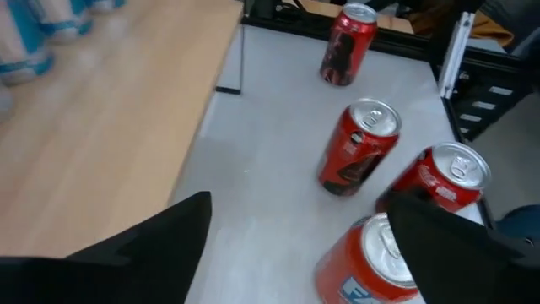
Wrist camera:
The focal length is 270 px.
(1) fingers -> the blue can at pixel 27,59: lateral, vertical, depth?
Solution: 19.1 cm left; 5.3 cm up; 11.3 cm forward
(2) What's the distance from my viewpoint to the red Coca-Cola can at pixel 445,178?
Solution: about 24.5 cm
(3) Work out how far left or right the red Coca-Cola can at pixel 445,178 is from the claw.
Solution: 14.5 cm right
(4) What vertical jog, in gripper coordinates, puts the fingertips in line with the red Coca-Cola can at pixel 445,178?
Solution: 4.9 cm down
